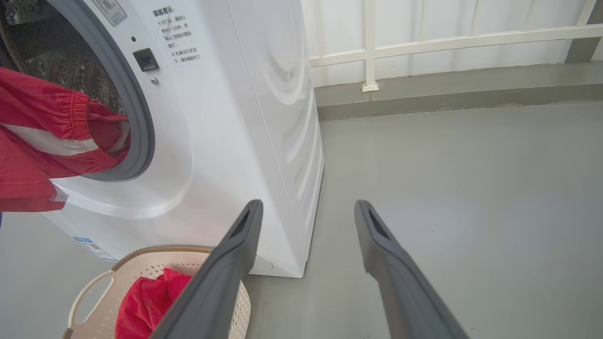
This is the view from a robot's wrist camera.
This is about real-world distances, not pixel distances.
Measured point to point, point (313, 16) and point (452, 284) are 41.3 in apart.
The z-distance from the camera to point (452, 284) is 16.9 in.
Straight-line distance, point (260, 154) to point (440, 167): 24.0 in.
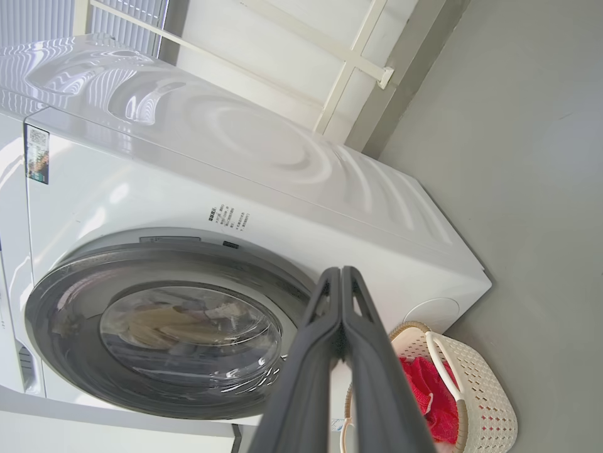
Measured point to point, point (566, 419) and point (460, 104) are 28.1 in apart.
The z-distance from the camera to point (460, 104) is 30.5 in.
Straight-line distance, point (286, 19) to point (587, 319): 45.7 in.
